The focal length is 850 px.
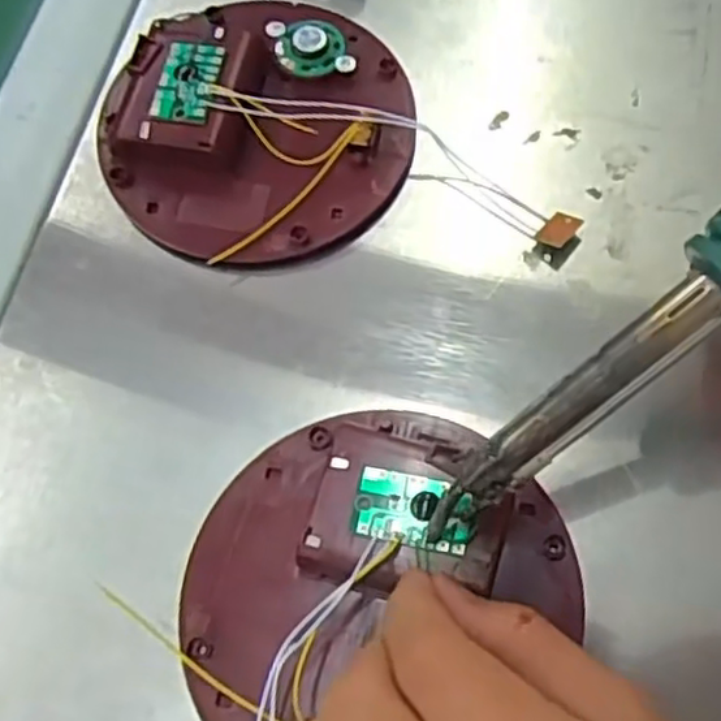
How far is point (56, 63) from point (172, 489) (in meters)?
0.194

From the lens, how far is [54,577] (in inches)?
11.03

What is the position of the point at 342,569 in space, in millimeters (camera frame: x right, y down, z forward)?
(-5, 63, 255)

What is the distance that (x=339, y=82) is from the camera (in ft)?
1.113

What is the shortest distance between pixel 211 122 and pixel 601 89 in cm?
15.7

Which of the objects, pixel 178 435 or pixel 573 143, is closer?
pixel 178 435

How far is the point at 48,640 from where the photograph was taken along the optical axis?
27.4cm

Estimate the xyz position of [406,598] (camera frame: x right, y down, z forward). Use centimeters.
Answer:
(1.2, 6.1, 21.6)

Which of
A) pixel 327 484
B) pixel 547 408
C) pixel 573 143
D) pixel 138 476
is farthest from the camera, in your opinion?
pixel 573 143

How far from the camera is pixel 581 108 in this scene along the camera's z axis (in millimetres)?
337

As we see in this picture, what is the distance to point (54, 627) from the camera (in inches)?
10.81

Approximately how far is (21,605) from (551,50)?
286mm

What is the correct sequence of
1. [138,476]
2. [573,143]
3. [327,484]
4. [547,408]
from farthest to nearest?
[573,143], [138,476], [327,484], [547,408]

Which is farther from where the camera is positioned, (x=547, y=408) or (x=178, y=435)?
(x=178, y=435)

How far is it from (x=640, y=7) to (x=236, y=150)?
0.187 meters

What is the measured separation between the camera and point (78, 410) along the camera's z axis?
0.302 meters

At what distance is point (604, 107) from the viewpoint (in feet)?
1.106

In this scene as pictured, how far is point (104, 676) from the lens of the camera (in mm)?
268

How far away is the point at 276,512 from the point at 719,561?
16.11 inches

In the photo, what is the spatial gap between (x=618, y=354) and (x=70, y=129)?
24.2 centimetres

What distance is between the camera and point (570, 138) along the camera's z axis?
1.089 feet

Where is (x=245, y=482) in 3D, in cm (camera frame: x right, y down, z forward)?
(-3.7, 4.0, 28.2)
